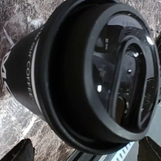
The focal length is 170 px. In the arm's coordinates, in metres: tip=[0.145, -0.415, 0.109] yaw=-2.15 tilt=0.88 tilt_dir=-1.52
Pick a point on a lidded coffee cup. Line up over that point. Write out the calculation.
Lidded coffee cup: at (77, 73)
Spot straight below the gripper: (20, 114)
Gap right in the image ≈ -0.027 m (measured in the arm's xy plane; from this camera angle, the point appears right of the landing spot)
Gap up in the image ≈ 0.047 m
Image right, in the arm's axes = (cos(yaw), sin(yaw)) = (cos(-2.15), sin(-2.15)) = (-0.547, -0.837)
Image up, in the arm's axes = (-sin(yaw), cos(yaw)) = (0.837, -0.547)
Move = gap right · image right + gap up · image up = -0.027 · (-0.547, -0.837) + 0.047 · (0.837, -0.547) = (0.054, -0.003) m
New position = tip + move = (0.145, -0.415) + (0.054, -0.003) = (0.199, -0.418) m
Distance to move = √(0.054² + (-0.003)²) = 0.054 m
Lined up before the move (within 0.02 m)? 0.054 ≥ 0.02, so no
